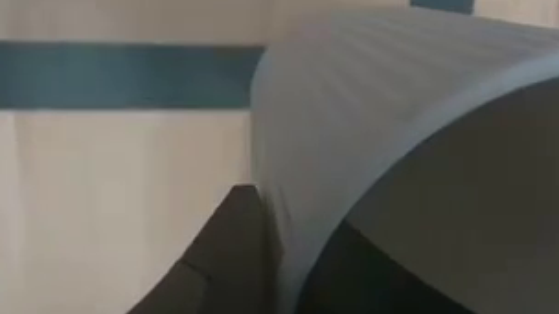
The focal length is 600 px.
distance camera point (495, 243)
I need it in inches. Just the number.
6.3
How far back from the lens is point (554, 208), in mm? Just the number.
151
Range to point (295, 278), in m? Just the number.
0.079
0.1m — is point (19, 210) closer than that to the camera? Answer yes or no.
No.
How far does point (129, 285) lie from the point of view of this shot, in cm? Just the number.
24.3
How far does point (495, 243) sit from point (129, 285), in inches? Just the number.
5.7
